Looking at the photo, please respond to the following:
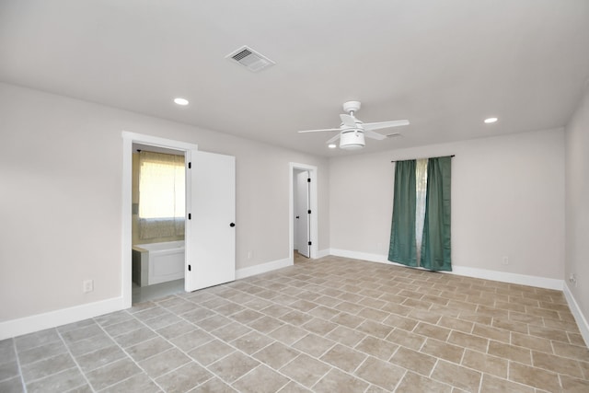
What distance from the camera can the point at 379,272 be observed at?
5.08 metres

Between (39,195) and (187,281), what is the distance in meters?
2.07

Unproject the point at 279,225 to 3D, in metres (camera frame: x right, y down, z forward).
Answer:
(-0.31, 0.61, 5.45)

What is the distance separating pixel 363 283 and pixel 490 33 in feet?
12.0

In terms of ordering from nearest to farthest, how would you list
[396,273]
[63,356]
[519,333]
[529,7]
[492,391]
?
[529,7], [492,391], [63,356], [519,333], [396,273]

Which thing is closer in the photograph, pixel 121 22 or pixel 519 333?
pixel 121 22

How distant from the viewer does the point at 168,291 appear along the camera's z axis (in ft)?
13.3

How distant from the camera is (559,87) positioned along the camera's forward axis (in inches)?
107

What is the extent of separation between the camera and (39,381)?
198 centimetres

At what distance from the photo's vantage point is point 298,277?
15.6 ft

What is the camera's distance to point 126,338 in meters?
2.62

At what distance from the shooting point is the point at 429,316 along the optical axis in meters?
3.14

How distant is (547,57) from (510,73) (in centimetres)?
28

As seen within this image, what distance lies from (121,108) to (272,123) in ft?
6.38

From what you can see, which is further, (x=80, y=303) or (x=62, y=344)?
(x=80, y=303)

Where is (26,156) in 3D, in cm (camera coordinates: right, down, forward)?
(-278, -41, 273)

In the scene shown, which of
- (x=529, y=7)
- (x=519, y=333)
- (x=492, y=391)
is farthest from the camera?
(x=519, y=333)

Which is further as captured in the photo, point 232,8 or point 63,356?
point 63,356

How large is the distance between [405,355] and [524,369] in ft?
2.96

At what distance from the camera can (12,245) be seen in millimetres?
2646

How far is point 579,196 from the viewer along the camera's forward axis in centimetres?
308

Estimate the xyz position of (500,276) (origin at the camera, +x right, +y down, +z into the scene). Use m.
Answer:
(3.57, 1.39, 4.59)

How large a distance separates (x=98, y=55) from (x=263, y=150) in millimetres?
3195
